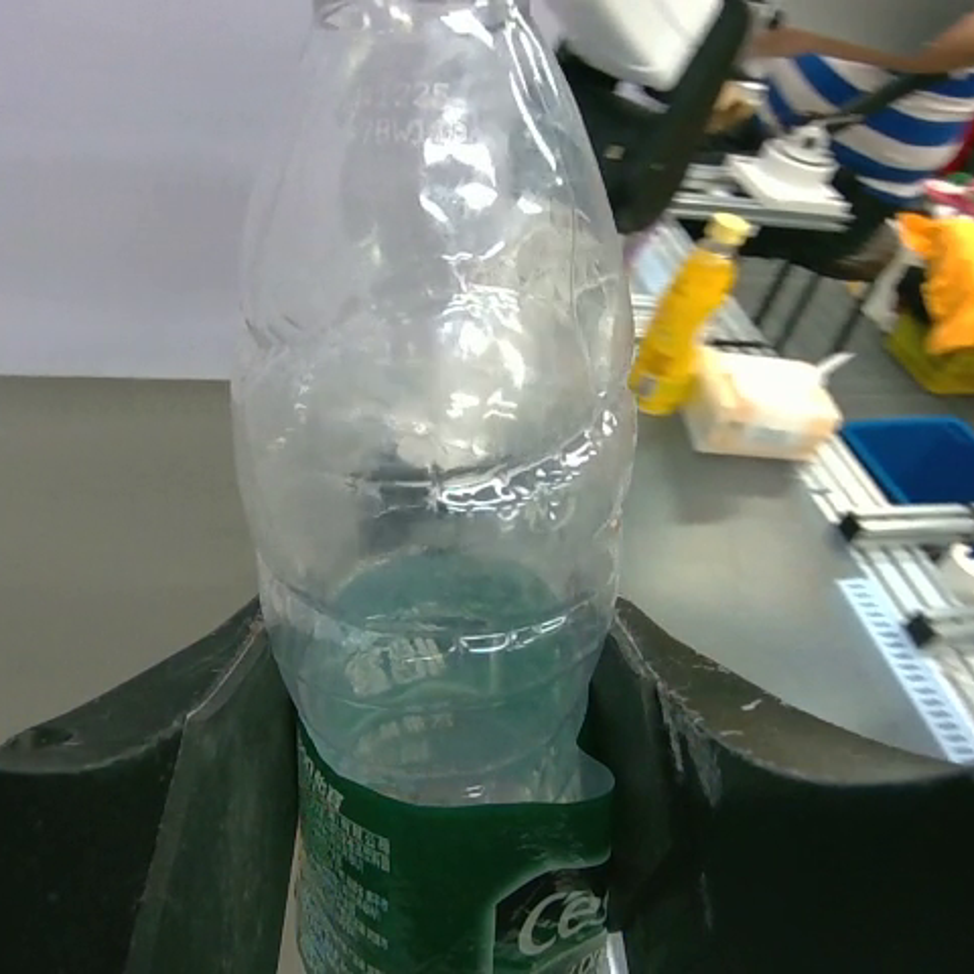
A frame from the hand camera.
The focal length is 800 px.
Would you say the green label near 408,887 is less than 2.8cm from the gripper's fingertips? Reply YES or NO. NO
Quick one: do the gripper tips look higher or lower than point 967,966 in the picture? higher
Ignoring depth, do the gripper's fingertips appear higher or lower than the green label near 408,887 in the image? higher
